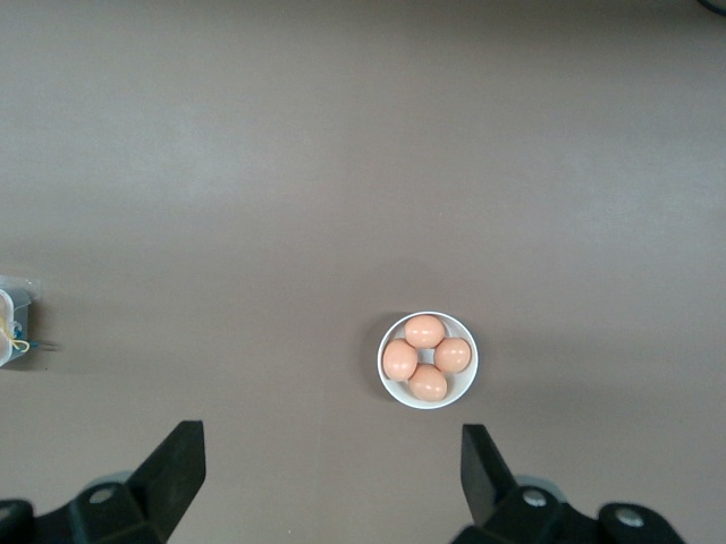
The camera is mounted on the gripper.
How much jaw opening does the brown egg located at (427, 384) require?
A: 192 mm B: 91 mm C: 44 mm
C: 44 mm
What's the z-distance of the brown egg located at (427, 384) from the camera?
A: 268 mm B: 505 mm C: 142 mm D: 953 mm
B: 505 mm
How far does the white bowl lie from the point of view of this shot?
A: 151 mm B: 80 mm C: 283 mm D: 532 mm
D: 532 mm
